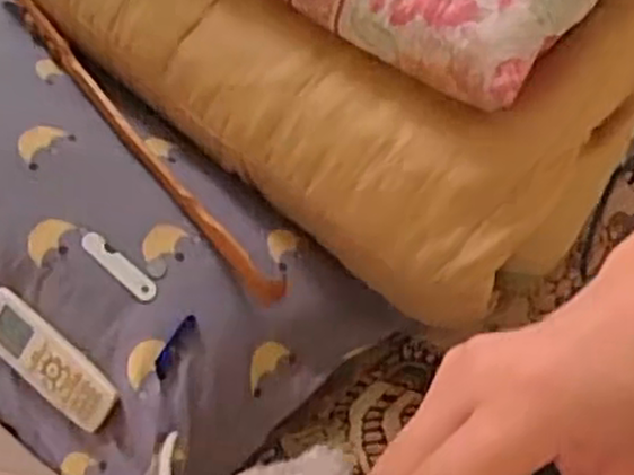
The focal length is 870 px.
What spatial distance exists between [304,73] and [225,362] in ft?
0.926

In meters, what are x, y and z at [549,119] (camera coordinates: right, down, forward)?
(0.214, -0.109, 0.795)

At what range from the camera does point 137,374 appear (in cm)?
77.7

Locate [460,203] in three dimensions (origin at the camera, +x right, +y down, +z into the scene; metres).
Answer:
(0.130, -0.031, 0.787)

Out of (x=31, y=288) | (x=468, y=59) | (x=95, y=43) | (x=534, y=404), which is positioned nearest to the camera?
(x=534, y=404)

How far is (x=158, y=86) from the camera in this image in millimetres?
864

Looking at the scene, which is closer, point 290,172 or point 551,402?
point 551,402

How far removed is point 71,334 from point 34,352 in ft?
0.137

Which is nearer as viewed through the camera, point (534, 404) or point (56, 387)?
point (534, 404)

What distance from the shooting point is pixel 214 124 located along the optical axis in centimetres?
85.7

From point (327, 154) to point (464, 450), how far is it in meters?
0.608

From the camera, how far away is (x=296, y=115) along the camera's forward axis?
32.62 inches

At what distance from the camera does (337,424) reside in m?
0.885

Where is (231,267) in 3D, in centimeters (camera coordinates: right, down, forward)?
(-8.1, 2.9, 83.2)

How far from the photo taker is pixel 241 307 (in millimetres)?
817

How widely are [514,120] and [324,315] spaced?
10.27 inches

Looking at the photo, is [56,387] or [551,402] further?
[56,387]

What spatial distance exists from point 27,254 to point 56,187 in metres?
0.073

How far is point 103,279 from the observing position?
0.811 m

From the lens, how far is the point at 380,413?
893 millimetres

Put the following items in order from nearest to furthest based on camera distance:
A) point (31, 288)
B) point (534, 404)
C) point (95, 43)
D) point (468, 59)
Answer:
point (534, 404), point (468, 59), point (31, 288), point (95, 43)

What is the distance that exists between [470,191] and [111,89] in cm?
39.3

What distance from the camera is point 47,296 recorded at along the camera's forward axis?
2.632 feet
